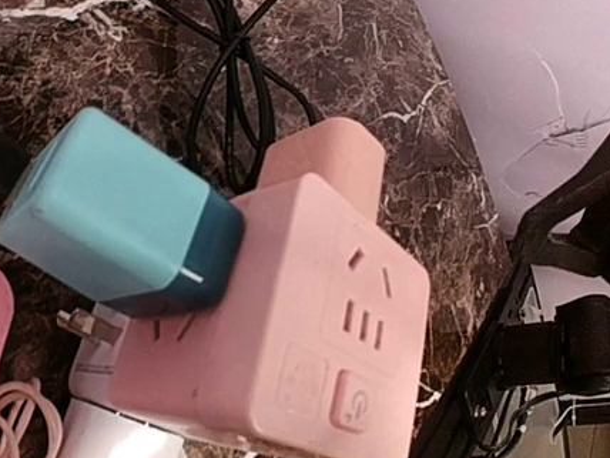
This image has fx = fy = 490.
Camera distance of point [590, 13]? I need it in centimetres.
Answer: About 47.5 cm from the camera.
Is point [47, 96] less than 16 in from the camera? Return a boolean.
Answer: true
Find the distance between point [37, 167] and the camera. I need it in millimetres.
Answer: 87 mm or so.
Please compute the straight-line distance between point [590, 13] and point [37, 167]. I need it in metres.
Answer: Roughly 0.603 m.
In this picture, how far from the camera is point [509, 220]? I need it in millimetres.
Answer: Estimated at 644 mm.
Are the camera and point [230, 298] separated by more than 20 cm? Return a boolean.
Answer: false
